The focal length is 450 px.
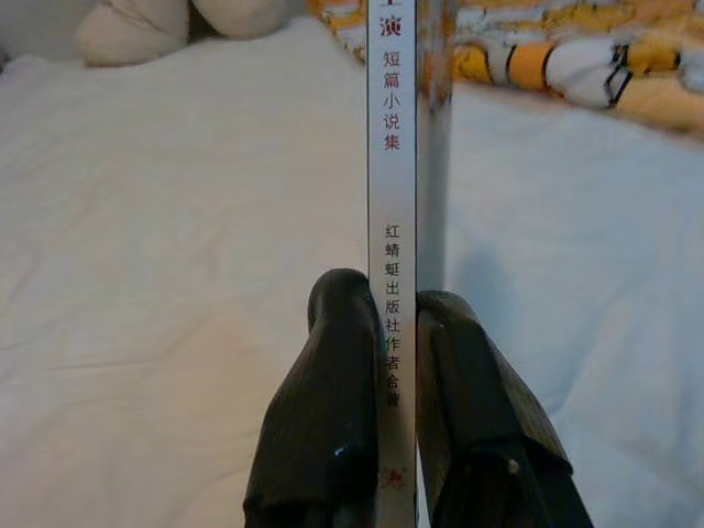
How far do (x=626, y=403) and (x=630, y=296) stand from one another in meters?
0.084

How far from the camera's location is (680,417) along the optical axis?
0.862 feet

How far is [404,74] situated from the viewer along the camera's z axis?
0.279ft

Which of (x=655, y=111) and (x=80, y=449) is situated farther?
(x=655, y=111)

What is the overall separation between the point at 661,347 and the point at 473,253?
0.143 metres

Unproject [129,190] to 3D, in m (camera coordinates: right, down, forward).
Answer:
(-0.269, -0.089, 0.532)

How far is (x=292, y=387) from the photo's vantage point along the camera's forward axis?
67 millimetres

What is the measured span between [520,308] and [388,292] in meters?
0.259

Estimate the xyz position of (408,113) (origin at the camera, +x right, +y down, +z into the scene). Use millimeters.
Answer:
(10, -29, 85)

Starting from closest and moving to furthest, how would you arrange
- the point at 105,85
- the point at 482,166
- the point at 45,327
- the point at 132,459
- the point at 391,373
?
the point at 391,373
the point at 132,459
the point at 45,327
the point at 482,166
the point at 105,85

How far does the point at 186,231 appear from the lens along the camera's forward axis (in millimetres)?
451

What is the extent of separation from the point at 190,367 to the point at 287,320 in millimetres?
76

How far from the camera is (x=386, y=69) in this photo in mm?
85

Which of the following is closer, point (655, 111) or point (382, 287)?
point (382, 287)

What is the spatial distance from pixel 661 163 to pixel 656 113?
8.8 cm

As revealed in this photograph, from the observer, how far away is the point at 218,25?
0.996m

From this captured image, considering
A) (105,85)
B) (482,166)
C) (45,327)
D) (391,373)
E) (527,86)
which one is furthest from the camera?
(105,85)

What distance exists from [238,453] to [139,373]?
0.105m

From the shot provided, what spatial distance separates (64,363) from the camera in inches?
13.30

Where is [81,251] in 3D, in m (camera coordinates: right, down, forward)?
(-0.274, -0.015, 0.447)

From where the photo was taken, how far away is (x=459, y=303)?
0.285 ft

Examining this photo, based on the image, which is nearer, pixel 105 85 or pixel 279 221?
pixel 279 221

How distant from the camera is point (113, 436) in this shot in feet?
0.946
